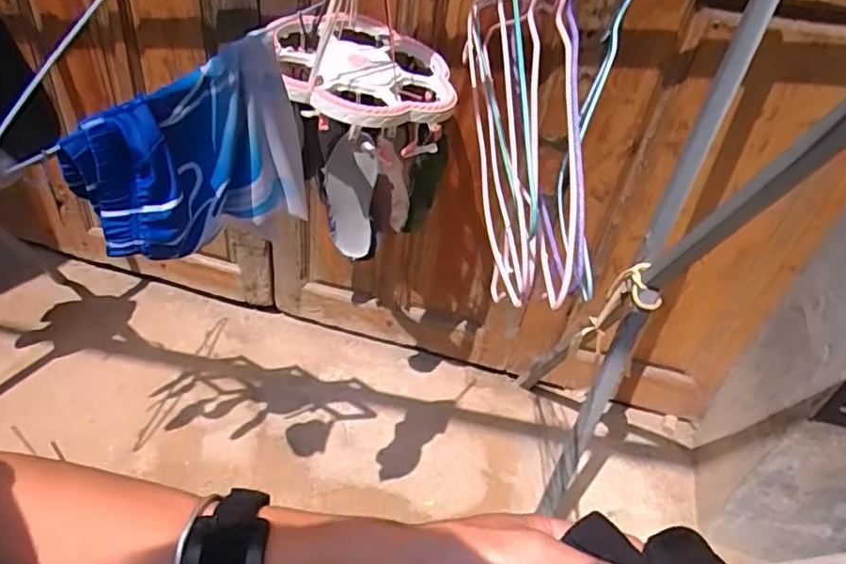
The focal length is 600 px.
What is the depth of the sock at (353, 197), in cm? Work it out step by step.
Edge pixels: (350, 133), (350, 258)
True size ≈ 21.5 cm
Size in pixels = 258 - 133 = 125 px
Distance from the camera = focal length * true size / size in pixels = 600 * 21.5 / 125 = 103.2 cm
